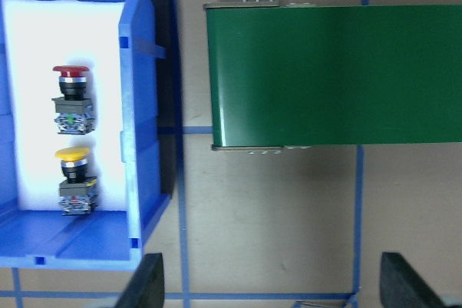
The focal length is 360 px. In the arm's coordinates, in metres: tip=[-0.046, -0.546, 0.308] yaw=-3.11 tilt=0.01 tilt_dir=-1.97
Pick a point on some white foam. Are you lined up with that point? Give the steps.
White foam: pixel (64, 32)
Spot straight below the gripper: (257, 150)
Error right in the image ≈ -0.227 m
Error up in the image ≈ 0.152 m
Image right, in the arm's axes = (cos(yaw), sin(yaw)) = (cos(-3.11), sin(-3.11)) = (-1.000, -0.032)
Image up, in the arm's axes = (-sin(yaw), cos(yaw)) = (0.032, -1.000)
Move = error right * image right + error up * image up = -0.227 * (-1.000, -0.032) + 0.152 * (0.032, -1.000) = (0.232, -0.145) m
New position = tip + move = (-0.046, -0.546) + (0.232, -0.145) = (0.186, -0.691) m
Length of the move = sqrt(0.232^2 + (-0.145)^2) = 0.274 m
Lined up (within 0.02 m)? 0.274 >= 0.02, so no
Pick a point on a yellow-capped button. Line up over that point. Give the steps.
Yellow-capped button: pixel (72, 154)
Spot straight below the gripper: (257, 150)
Error right in the image ≈ -0.217 m
Error up in the image ≈ 0.010 m
Image right, in the arm's axes = (cos(yaw), sin(yaw)) = (cos(-3.11), sin(-3.11)) = (-1.000, -0.032)
Image up, in the arm's axes = (-sin(yaw), cos(yaw)) = (0.032, -1.000)
Move = error right * image right + error up * image up = -0.217 * (-1.000, -0.032) + 0.010 * (0.032, -1.000) = (0.217, -0.003) m
New position = tip + move = (-0.046, -0.546) + (0.217, -0.003) = (0.171, -0.549) m
Length of the move = sqrt(0.217^2 + (-0.003)^2) = 0.217 m
Already lined up (within 0.02 m)? 0.217 >= 0.02, so no
